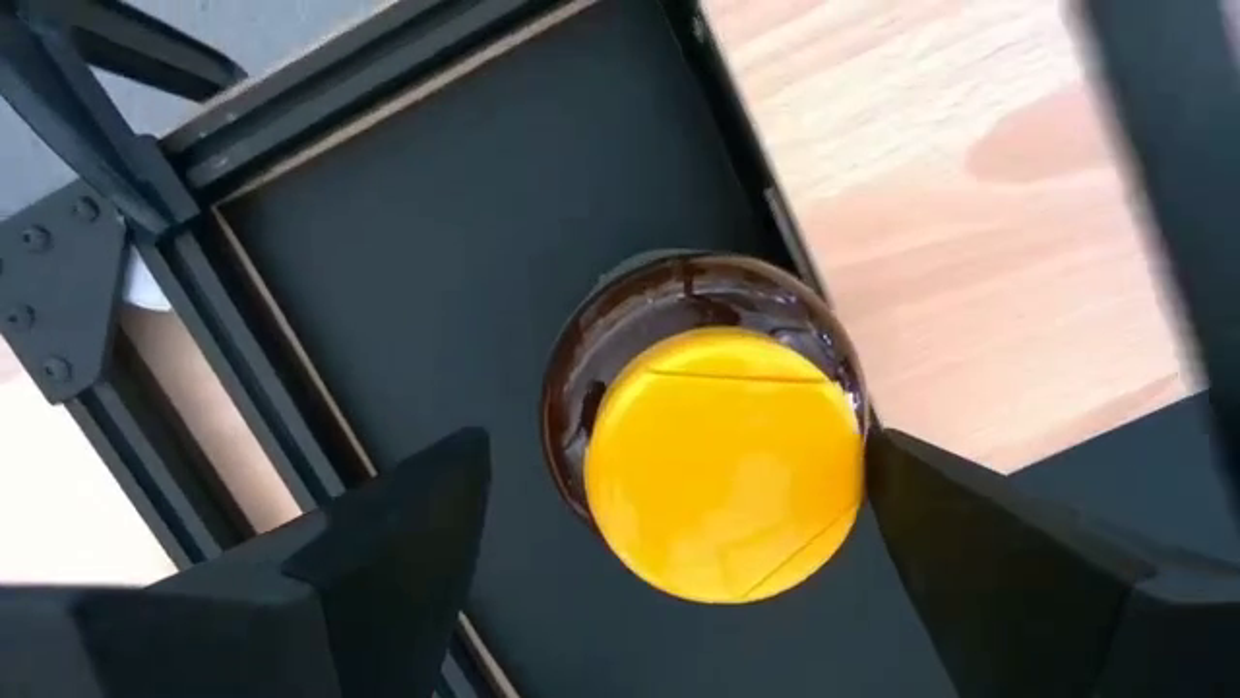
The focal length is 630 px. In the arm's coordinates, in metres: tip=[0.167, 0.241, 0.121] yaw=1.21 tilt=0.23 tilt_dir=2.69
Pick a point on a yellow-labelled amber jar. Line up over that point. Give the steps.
Yellow-labelled amber jar: at (708, 410)
Where the gripper would land: (682, 463)
Gap right in the image ≈ 0.004 m
Gap up in the image ≈ 0.010 m
Image right, in the arm's axes = (cos(yaw), sin(yaw)) = (cos(1.21), sin(1.21)) = (0.353, 0.936)
Image up, in the arm's axes = (-sin(yaw), cos(yaw)) = (-0.936, 0.353)
Move = gap right × image right + gap up × image up = 0.004 × (0.353, 0.936) + 0.010 × (-0.936, 0.353) = (-0.008, 0.007) m
New position = tip + move = (0.167, 0.241) + (-0.008, 0.007) = (0.159, 0.248) m
Distance to move = √((-0.008)² + 0.007²) = 0.011 m
Lined up already (within 0.02 m)? 0.011 < 0.02, so yes
